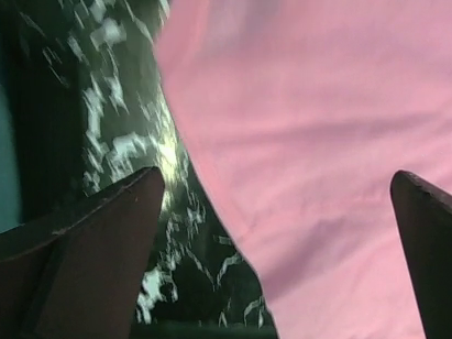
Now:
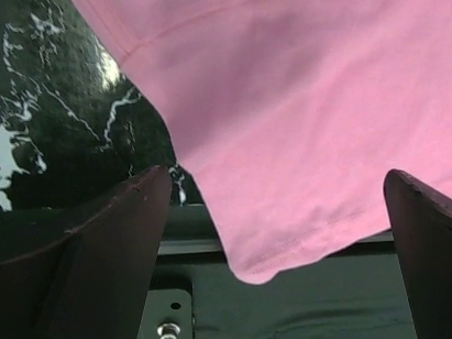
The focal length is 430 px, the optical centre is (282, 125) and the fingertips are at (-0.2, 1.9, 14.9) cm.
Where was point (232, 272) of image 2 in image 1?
out of view
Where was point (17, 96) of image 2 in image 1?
[169, 252]
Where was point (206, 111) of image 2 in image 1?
[283, 272]
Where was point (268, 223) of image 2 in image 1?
out of view
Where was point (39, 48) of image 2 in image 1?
[188, 229]
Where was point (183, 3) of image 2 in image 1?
[279, 211]
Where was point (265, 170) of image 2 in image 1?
[318, 309]
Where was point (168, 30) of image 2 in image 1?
[266, 225]
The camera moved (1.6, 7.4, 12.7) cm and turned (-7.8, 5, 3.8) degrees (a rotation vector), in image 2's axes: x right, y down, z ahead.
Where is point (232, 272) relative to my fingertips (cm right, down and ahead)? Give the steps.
In image 1: out of view, so can't triangulate
Estimated depth ~ 26.0 cm
Right of the camera = (x - centre x) * depth / focal length = (232 - 282) * 26.0 / 430 = -3.0 cm
Down from the camera = (y - centre y) * depth / focal length = (272 - 125) * 26.0 / 430 = 8.9 cm
Offset = (right, down, depth) - fingertips = (-3.0, 8.9, 26.0) - (-0.2, 1.9, 14.9) = (-2.8, 7.0, 11.1) cm
Would the fingertips close on that exact spot? no
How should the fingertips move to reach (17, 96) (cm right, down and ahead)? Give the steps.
In image 1: (169, 252)
Lens distortion: small
With the camera's turn undone = (169, 252) rotated by (7.8, -5, -3.8) degrees = (139, 201)
Shift in x = 139 - 17 = 122 px
Pixels from centre = 139 - 282 = -143 px
Depth = (focal length * move right - pixels from centre * move ahead) / shift = (430 * 1.6 - (-143) * 12.7) / 122 = (688 - (-1816.1)) / 122 = 2504.1 / 122 = 20.5 cm
Right of the camera ~ -12.8 cm
Down from the camera ~ -1.4 cm
Offset = (right, down, depth) - fingertips = (-12.8, -1.4, 20.5) - (-0.2, 1.9, 14.9) = (-12.6, -3.3, 5.6) cm
Would the fingertips close on that exact spot? no
